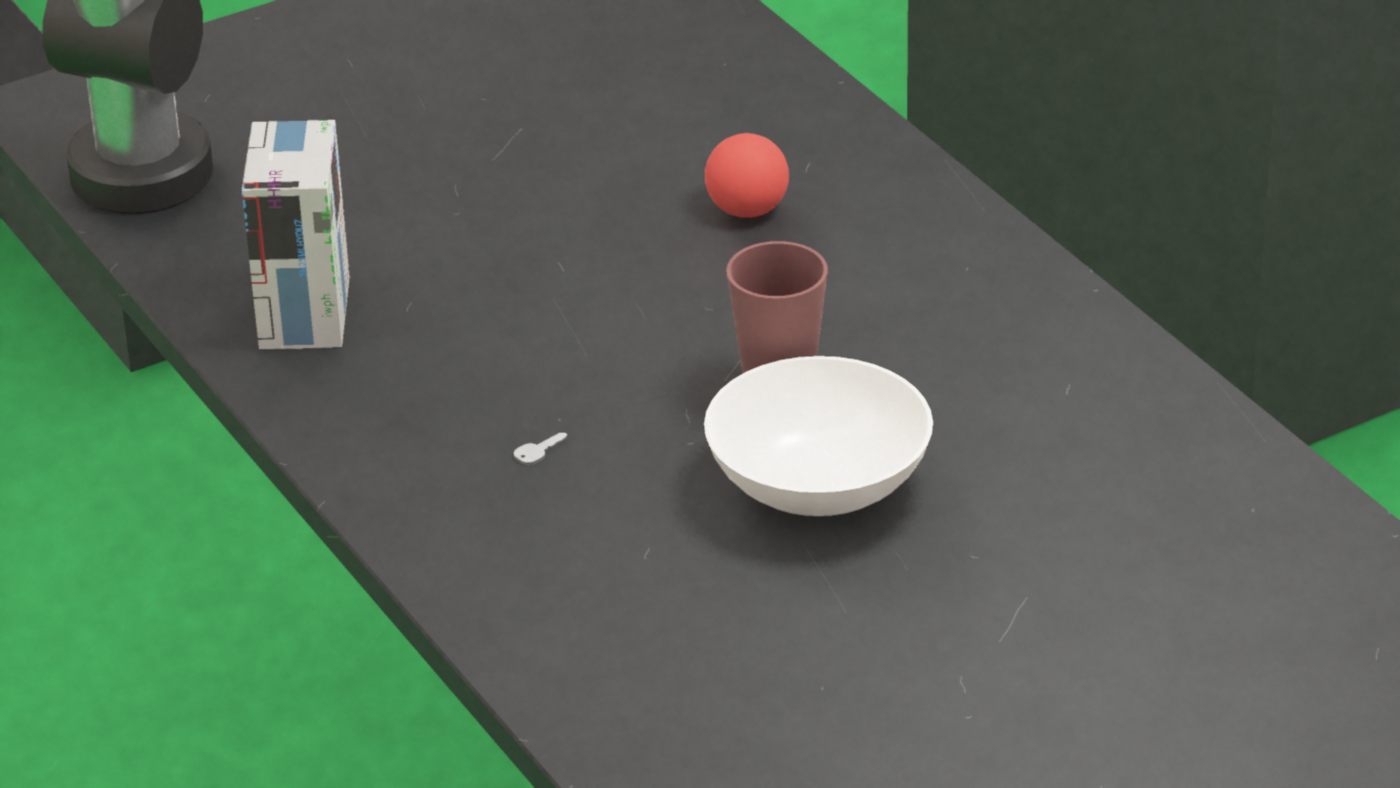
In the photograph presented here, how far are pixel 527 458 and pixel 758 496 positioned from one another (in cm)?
20.6

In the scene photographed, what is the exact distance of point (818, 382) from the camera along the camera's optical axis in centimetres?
311.7

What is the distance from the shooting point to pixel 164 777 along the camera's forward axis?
3.910 metres

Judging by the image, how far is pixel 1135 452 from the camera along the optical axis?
3097 mm

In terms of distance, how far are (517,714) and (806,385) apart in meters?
0.409

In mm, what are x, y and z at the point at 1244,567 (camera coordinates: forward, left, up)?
(2978, -407, -130)

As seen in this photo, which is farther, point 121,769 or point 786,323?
point 121,769

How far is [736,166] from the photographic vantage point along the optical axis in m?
3.330

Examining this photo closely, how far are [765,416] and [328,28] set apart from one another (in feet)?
2.466

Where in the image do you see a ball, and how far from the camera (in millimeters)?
(746,175), 3328 millimeters

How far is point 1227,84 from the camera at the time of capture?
405.2 cm

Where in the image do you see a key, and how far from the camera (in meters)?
(537,451), 3.111 meters

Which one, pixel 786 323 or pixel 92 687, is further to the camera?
pixel 92 687

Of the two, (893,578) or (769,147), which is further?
(769,147)

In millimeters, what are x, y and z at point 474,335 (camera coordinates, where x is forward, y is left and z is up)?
(3246, 184, 48)

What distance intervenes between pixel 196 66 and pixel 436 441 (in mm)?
624

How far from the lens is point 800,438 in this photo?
10.205ft

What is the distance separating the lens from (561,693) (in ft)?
9.449

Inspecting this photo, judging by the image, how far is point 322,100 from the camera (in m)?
3.544
